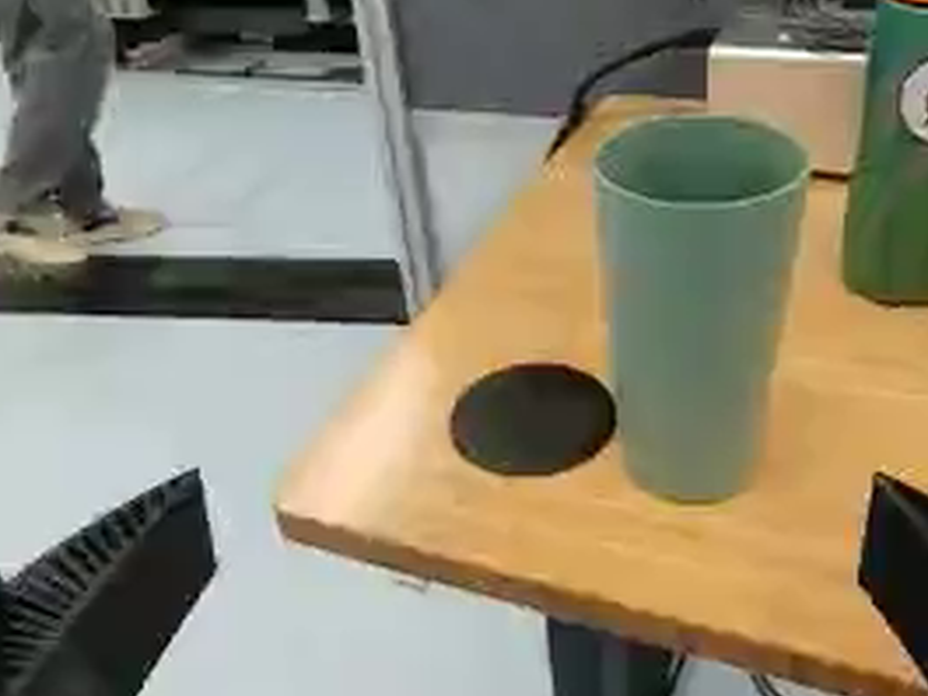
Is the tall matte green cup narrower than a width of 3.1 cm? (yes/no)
no

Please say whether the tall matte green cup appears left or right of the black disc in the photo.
right

